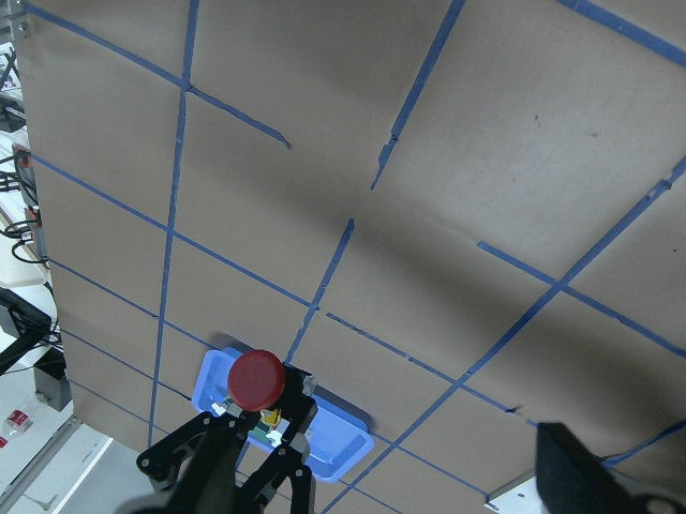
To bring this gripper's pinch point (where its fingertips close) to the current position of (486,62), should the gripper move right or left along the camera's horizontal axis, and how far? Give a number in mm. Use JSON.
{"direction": "right", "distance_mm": 110}

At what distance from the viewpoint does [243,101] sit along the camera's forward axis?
54.6 cm

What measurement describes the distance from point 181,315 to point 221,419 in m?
0.549

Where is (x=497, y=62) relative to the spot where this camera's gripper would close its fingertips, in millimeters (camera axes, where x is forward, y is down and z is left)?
(272, -227, -119)

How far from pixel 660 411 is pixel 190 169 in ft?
2.197

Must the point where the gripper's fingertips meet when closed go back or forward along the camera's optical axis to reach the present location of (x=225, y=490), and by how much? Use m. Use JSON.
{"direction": "back", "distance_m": 0.024}

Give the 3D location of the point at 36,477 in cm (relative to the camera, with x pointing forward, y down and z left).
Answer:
(136.5, 62.1, 86.6)

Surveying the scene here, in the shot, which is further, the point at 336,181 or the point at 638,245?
the point at 336,181

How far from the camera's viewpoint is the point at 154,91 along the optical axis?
0.580 meters

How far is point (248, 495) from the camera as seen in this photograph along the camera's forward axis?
1.056ft

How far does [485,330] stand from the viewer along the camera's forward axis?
0.636 metres

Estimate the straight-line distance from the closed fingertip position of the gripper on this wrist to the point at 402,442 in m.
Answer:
0.771

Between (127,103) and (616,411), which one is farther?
(616,411)

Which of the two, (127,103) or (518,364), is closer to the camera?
(127,103)

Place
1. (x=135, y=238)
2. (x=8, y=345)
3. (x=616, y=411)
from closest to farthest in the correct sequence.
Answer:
1. (x=616, y=411)
2. (x=135, y=238)
3. (x=8, y=345)

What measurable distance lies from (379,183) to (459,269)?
5.56 inches

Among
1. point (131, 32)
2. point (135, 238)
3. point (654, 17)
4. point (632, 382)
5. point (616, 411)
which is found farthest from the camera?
point (135, 238)

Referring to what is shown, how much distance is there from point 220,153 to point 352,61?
8.44 inches

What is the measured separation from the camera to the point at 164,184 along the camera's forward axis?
672 millimetres

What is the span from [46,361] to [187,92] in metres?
1.048

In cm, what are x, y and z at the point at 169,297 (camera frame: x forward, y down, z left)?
(83.9, 7.4, 30.3)

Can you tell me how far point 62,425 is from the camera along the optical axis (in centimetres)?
141.2

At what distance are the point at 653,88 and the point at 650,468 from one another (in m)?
0.551

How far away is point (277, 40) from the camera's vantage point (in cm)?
48.9

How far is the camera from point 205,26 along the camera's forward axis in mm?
507

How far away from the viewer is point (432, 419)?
2.619ft

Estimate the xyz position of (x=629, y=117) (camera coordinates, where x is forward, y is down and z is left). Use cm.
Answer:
(42.2, -11.7, -24.0)
